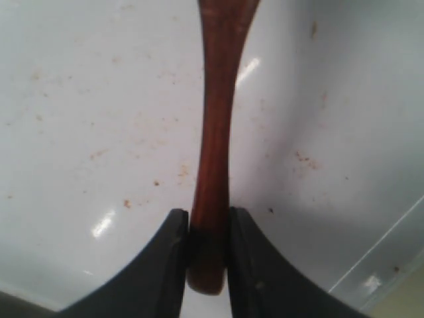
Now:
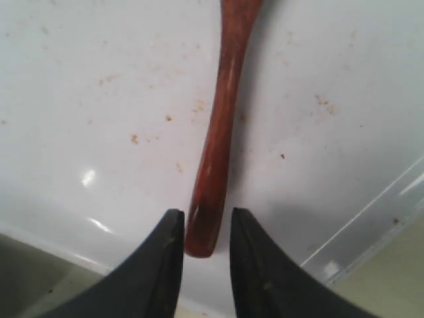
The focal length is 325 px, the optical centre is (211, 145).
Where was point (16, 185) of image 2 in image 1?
[24, 250]
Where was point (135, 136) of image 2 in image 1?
[127, 201]
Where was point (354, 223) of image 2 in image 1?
[355, 272]
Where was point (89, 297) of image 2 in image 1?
on the gripper
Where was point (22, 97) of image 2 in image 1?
[24, 175]
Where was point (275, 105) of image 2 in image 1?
[257, 165]
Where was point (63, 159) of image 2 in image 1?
[63, 225]
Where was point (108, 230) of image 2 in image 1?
hidden
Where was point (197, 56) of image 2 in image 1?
[176, 127]
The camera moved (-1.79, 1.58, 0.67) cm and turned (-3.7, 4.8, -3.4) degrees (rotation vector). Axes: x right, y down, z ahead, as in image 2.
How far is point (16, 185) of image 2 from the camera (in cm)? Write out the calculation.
In image 1: (24, 250)
Lens distortion: small
Corrected for the turn = (24, 250) rotated by (3.7, -4.8, 3.4) degrees = (-16, 220)
Parallax in y = 220 − 185 = 35 px
Pixels from centre = 220 − 145 = 75 px
Depth = (focal length × move down − pixels from centre × move ahead) ÷ parallax = (325 × 1.58 − 75 × 0.67) ÷ 35 = (513.5 − 50.25) ÷ 35 = 463.25 ÷ 35 = 13.2 cm
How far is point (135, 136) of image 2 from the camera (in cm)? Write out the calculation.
In image 1: (127, 201)
Lens distortion: small
Corrected for the turn = (127, 201) rotated by (3.7, -4.8, 3.4) degrees = (95, 175)
Parallax in x = 95 − 135 = -40 px
Pixels from centre = 95 − 211 = -116 px
Depth = (focal length × move right − pixels from centre × move ahead) ÷ parallax = (325 × (-1.79) − (-116) × 0.67) ÷ (-40) = (-581.75 − (-77.72)) ÷ (-40) = -504.03 ÷ (-40) = 12.6 cm
